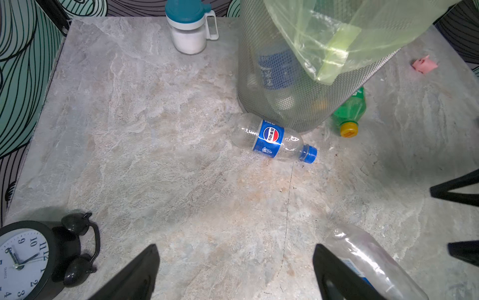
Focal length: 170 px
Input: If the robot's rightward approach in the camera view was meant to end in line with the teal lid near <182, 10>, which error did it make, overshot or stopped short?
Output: Overshot
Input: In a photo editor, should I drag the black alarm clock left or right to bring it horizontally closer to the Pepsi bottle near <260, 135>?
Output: Right
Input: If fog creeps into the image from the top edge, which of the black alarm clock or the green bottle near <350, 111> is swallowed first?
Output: The green bottle
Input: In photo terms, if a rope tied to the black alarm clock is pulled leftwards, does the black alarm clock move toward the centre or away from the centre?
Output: Away from the centre
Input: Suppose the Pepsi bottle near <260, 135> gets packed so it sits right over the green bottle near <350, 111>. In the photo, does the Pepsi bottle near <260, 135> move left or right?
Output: Right
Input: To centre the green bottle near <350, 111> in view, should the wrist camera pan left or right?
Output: Right
